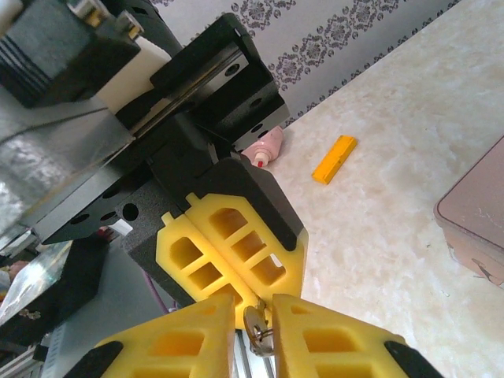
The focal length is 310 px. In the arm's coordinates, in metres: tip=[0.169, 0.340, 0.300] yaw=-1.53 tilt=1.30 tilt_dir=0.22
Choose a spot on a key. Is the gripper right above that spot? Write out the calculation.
Key: at (257, 330)
Going straight down, the gripper lands at: (254, 309)
Offset right in the picture ≈ -0.009 m
Offset up in the picture ≈ 0.000 m
Picture right, in the arm's axes = (cos(yaw), sin(yaw)) = (cos(-1.53), sin(-1.53)) = (0.041, -0.999)
Picture up, in the arm's axes = (-sin(yaw), cos(yaw)) = (0.999, 0.041)
Move = offset right × picture right + offset up × picture up = -0.009 × (0.041, -0.999) + 0.000 × (0.999, 0.041) = (0.000, 0.009) m
New position = tip + move = (0.169, 0.340) + (0.000, 0.009) = (0.169, 0.349) m
Length of the move = √(0.000² + 0.009²) = 0.009 m
Lined up (within 0.02 m)? 0.009 < 0.02, so yes
